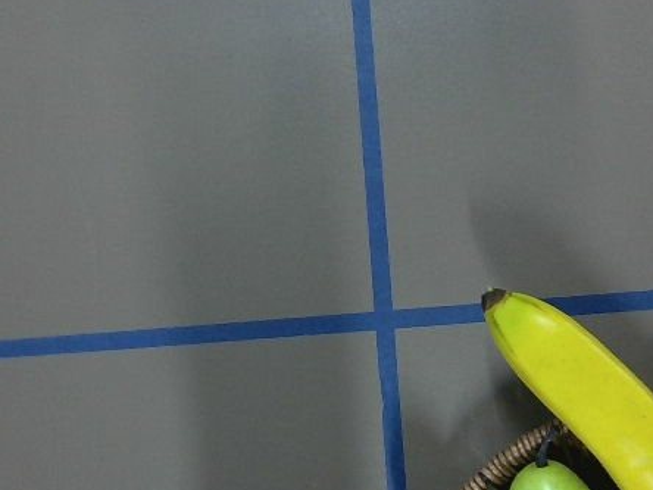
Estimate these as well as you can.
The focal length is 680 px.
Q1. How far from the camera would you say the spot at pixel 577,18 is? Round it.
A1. 35 centimeters

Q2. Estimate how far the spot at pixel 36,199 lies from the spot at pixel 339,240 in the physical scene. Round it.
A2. 18 centimeters

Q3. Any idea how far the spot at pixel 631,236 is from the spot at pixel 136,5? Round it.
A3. 30 centimeters

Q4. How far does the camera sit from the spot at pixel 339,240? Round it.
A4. 37 centimeters

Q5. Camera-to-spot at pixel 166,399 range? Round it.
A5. 38 centimeters

